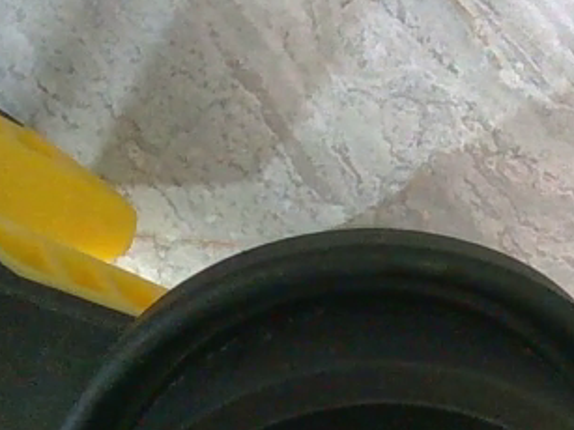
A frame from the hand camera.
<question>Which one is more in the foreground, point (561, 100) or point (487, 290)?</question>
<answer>point (487, 290)</answer>
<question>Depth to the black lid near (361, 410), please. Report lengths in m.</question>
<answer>0.077 m</answer>
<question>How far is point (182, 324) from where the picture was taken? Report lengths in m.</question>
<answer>0.088 m</answer>
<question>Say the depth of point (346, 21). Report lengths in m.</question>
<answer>0.196 m</answer>
